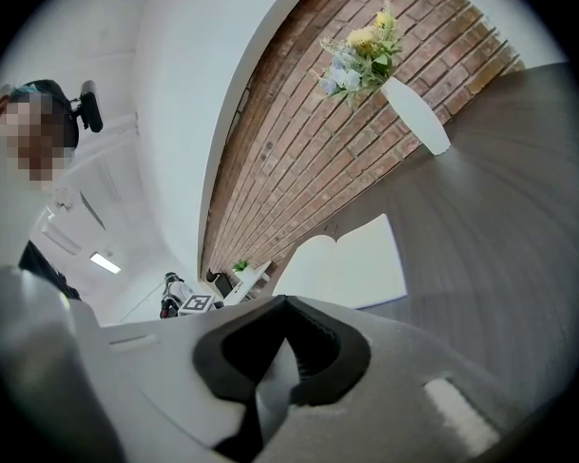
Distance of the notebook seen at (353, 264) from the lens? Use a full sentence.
The depth of the notebook seen at (353, 264) is 10.4 inches.
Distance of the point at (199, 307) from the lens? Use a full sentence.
The depth of the point at (199, 307) is 9.8 inches.
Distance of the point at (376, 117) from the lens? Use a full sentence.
The depth of the point at (376, 117) is 14.2 inches.
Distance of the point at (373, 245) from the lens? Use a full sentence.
The depth of the point at (373, 245) is 10.0 inches.
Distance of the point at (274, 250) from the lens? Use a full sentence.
The depth of the point at (274, 250) is 41.5 inches.
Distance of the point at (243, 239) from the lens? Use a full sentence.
The depth of the point at (243, 239) is 46.5 inches.
